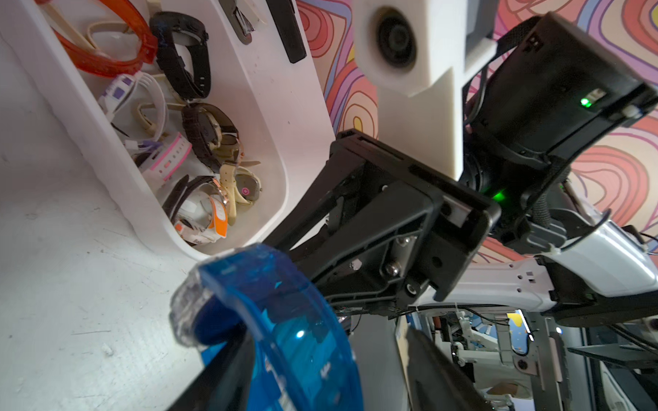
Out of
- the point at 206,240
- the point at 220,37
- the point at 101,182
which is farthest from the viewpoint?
the point at 220,37

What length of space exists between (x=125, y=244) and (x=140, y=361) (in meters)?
0.089

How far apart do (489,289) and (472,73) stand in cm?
36.8

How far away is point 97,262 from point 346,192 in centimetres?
19.5

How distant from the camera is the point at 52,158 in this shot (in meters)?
0.168

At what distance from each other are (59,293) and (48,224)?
43 millimetres

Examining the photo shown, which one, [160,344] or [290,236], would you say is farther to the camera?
[160,344]

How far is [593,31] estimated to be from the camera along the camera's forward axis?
45.6 cm

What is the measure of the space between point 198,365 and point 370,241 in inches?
8.95

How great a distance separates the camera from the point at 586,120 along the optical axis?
13.7 centimetres

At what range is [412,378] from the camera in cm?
8.9

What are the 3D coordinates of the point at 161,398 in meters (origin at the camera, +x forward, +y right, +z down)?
(0.200, -0.139, 0.150)

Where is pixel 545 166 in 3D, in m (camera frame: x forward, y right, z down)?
(0.166, 0.146, -0.024)

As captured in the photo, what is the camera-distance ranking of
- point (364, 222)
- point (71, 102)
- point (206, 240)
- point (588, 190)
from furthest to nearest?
point (588, 190) → point (206, 240) → point (71, 102) → point (364, 222)

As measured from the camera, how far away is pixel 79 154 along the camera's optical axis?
18.1 cm

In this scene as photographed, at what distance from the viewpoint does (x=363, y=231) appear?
0.107 m

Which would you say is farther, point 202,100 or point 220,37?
point 202,100

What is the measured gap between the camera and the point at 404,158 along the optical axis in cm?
12.8

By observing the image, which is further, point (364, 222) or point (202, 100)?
point (202, 100)

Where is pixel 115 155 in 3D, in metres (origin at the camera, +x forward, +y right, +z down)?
(0.155, -0.137, -0.030)

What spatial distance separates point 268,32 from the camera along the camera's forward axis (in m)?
0.451

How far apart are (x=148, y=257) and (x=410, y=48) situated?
24.2 cm

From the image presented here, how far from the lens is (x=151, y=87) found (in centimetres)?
21.2
